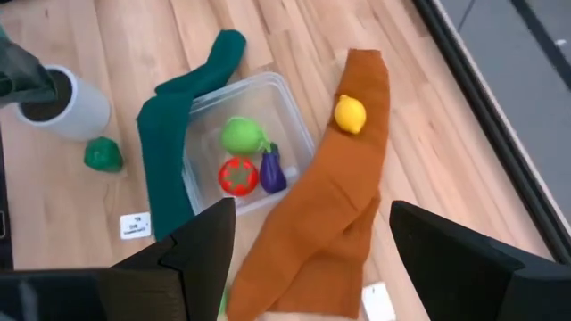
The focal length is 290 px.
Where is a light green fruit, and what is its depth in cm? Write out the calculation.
Location: (244, 141)
Opposite edges: (227, 122), (257, 152)
Span in the image = √((257 - 227)² + (152 - 122)²) = 42 px
True span ≈ 6.0 cm
Distance = focal length · true span / span in the image = 290 · 6.0 / 42 = 41.4 cm
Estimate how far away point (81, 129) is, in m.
0.438
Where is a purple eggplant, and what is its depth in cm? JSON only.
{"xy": [272, 177], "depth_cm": 39.9}
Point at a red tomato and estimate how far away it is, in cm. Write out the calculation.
Location: (238, 177)
Opposite edges: (227, 161), (249, 192)
Span in the image = √((249 - 227)² + (192 - 161)²) = 38 px
True span ≈ 5.1 cm
Distance = focal length · true span / span in the image = 290 · 5.1 / 38 = 38.9 cm
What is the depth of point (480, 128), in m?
0.429
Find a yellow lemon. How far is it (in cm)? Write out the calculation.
Location: (350, 114)
Opposite edges: (335, 108), (365, 121)
Span in the image = √((365 - 335)² + (121 - 108)²) = 33 px
True span ≈ 4.7 cm
Distance = focal length · true span / span in the image = 290 · 4.7 / 33 = 41.3 cm
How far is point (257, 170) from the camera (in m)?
0.400
